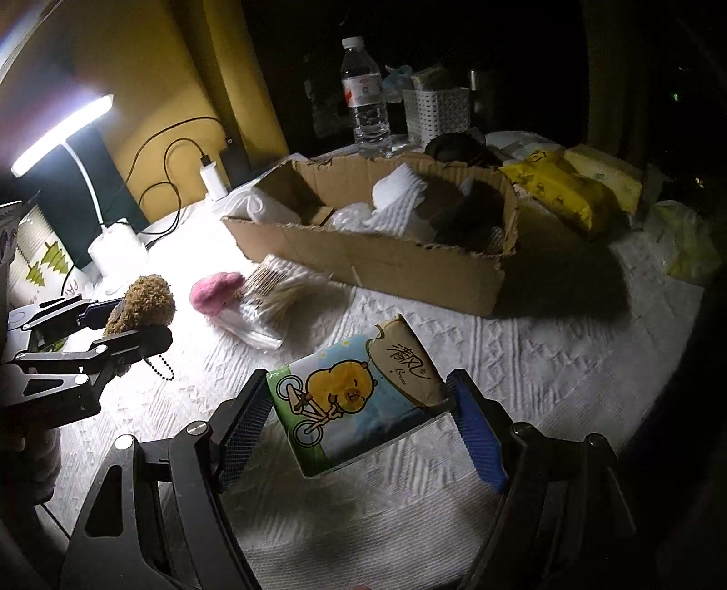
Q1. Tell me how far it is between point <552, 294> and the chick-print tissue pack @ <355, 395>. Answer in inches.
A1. ~8.1 inches

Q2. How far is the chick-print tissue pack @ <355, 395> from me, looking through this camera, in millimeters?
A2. ~98 millimeters

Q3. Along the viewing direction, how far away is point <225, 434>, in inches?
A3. ~2.8 inches

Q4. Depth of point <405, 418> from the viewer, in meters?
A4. ~0.093 meters

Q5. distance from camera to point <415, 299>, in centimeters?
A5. ~22.5 centimeters

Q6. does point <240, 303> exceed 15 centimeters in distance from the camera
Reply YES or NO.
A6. YES

